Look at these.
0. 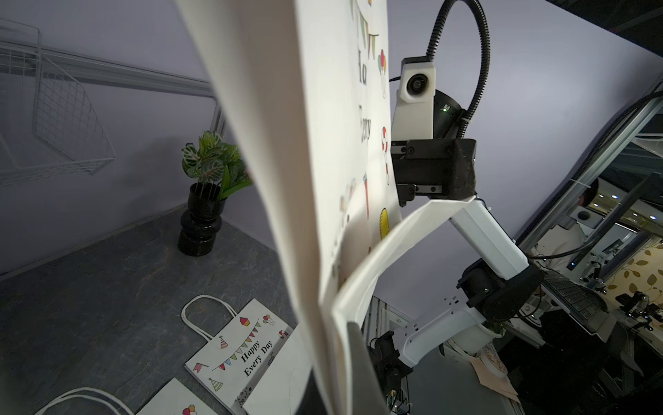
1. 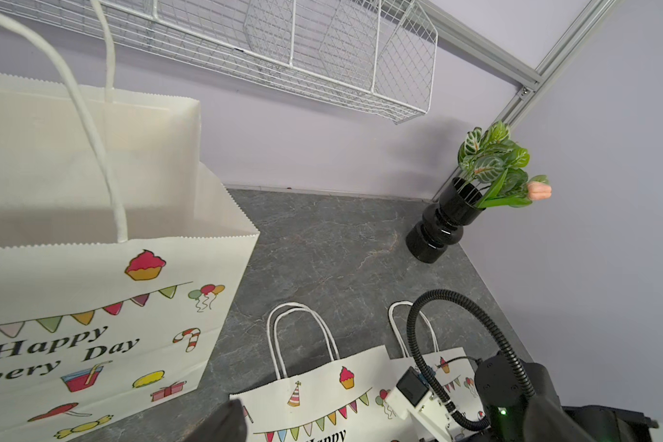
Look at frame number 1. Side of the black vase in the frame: right.
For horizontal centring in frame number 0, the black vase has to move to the right.
